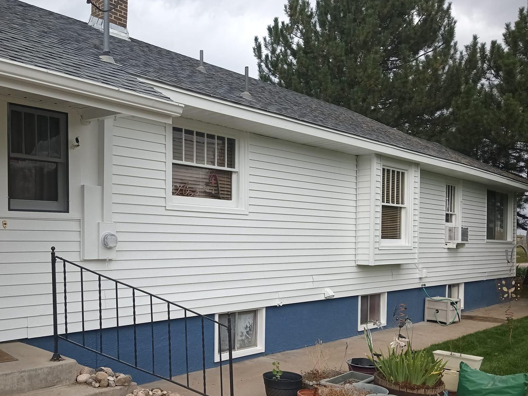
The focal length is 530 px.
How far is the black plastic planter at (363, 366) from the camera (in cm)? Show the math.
Endpoints: (346, 362), (375, 368)
Real size: about 31.7 cm
Size in pixels = sqrt((375 - 346)^2 + (368 - 362)^2) = 30 px
Depth = focal length * real size / size in pixels = 530 * 31.7 / 30 = 560.0 cm
